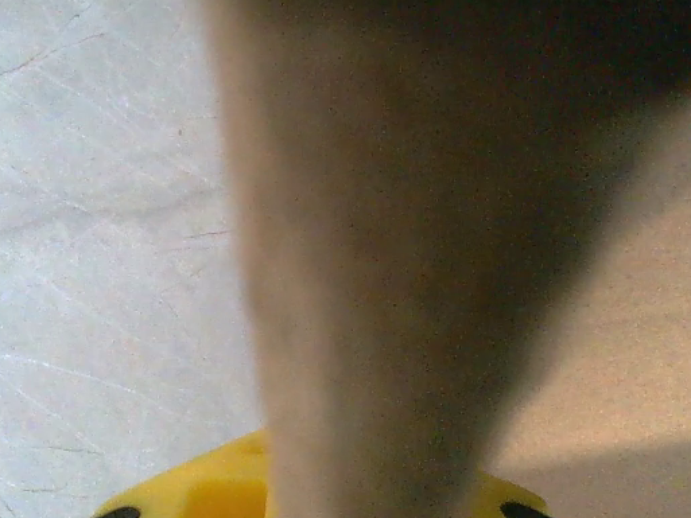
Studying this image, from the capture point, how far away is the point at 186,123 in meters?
0.158

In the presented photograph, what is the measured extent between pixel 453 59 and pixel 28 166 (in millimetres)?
131

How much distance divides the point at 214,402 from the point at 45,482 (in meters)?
0.068

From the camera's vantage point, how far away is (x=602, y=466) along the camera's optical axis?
18.4cm

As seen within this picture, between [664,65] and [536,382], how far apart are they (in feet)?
0.337

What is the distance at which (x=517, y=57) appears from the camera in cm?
14.6

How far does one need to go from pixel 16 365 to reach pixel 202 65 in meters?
0.117

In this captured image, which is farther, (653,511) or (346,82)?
(653,511)

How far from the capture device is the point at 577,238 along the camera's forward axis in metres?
0.166

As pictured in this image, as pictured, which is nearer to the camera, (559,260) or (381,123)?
(381,123)

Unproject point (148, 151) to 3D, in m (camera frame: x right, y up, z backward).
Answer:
(-0.061, 0.033, -0.159)

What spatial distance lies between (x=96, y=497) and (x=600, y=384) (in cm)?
17.7

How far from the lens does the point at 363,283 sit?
0.148 metres

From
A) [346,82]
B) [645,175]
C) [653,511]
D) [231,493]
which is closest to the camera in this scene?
[231,493]

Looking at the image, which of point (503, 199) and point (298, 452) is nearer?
point (298, 452)

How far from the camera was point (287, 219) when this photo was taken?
0.154 metres

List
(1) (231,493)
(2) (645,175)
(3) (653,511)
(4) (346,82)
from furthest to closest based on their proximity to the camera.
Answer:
(3) (653,511)
(2) (645,175)
(4) (346,82)
(1) (231,493)

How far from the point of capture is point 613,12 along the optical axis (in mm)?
149

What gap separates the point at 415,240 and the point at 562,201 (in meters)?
0.048

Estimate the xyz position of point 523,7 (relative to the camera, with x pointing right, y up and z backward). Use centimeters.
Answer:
(4.8, 6.8, -14.4)

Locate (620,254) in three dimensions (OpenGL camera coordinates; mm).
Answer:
(86, 1, -170)

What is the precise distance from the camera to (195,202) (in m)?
0.163

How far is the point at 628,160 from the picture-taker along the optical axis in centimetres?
16.2
